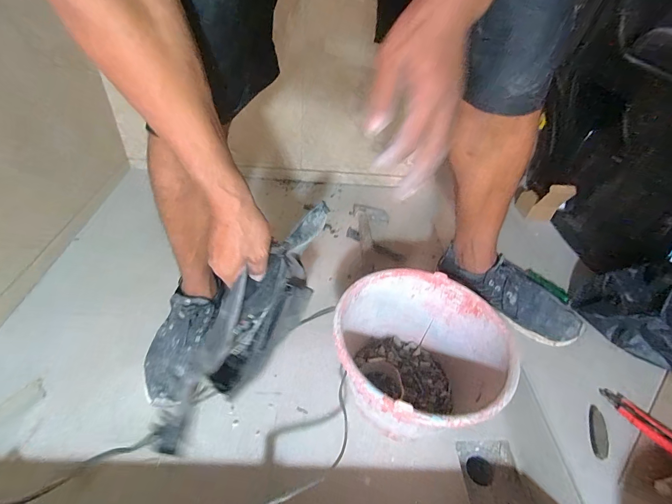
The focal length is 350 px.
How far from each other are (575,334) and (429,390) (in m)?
0.29

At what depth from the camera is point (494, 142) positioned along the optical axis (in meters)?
0.52

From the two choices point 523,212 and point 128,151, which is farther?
point 128,151

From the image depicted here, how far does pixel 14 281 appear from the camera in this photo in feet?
2.38

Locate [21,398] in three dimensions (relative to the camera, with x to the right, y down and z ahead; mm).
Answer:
(-557, 259, 614)

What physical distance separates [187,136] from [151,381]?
47.4 cm

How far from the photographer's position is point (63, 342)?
70.2 centimetres

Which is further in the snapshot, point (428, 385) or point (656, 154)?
point (656, 154)

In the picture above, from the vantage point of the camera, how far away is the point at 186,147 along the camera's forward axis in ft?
1.18

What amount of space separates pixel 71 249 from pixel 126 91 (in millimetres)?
750

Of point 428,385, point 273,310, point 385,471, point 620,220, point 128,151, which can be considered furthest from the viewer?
point 128,151

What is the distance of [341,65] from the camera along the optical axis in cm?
103.9

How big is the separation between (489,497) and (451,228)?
683mm

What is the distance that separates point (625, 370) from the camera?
0.65 metres

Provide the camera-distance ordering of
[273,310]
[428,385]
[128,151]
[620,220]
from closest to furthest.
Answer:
[273,310] < [428,385] < [620,220] < [128,151]

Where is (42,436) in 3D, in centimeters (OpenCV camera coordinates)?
(-48.1, 30.2, 56.9)

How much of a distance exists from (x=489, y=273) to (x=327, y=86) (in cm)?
74.9

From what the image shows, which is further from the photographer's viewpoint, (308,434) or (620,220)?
(620,220)

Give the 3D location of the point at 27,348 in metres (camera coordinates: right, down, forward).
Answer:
(-0.607, 0.191, 0.685)

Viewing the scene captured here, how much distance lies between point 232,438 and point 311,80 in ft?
3.17

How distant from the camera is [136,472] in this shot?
0.53m

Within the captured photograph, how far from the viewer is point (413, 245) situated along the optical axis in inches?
42.03

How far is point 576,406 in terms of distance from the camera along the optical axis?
1.935 feet
